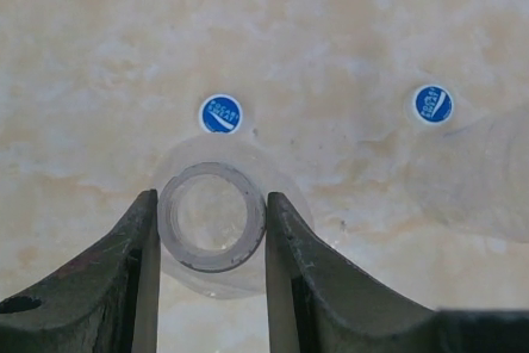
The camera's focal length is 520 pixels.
- What width must the gripper clear to close on the blue cap @ <221, 115>?
- 28 mm
